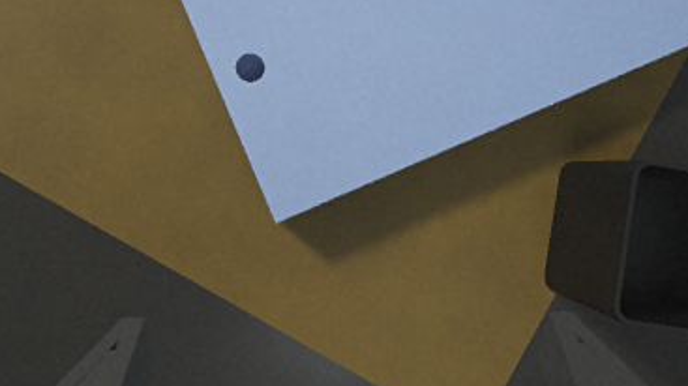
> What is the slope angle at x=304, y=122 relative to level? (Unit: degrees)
0°
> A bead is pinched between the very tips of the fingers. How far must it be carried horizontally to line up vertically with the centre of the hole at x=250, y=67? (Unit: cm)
7.9 centimetres
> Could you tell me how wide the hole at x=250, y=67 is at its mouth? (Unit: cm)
1.2 centimetres
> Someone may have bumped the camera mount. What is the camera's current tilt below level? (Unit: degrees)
83°
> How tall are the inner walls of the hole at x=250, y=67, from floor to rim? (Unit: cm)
1.6 centimetres
